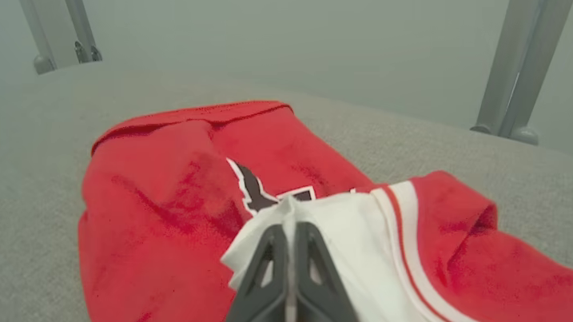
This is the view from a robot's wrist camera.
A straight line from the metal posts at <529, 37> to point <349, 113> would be 0.322 m long.
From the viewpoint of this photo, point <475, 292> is 0.167 m away.
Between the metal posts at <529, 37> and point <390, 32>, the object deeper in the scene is point <390, 32>.
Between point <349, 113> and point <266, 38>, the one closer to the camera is point <349, 113>.
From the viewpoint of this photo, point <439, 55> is 0.579 m away.
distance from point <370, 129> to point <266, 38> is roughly 0.438 m
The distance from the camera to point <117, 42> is 0.905 m.
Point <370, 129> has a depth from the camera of 0.321 m.
